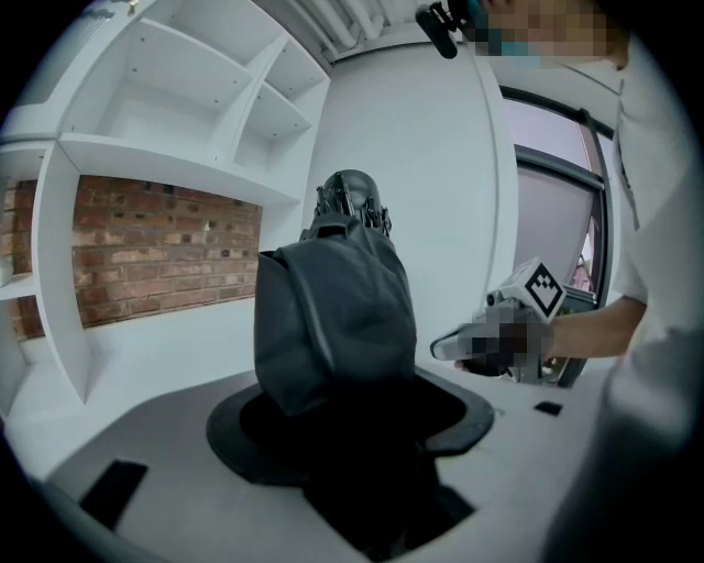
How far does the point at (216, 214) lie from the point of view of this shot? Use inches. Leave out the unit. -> 23
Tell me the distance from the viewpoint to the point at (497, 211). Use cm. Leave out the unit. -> 58
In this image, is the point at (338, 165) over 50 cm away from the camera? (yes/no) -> Yes.
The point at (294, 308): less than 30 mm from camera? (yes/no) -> No.
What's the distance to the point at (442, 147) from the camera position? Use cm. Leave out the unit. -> 65
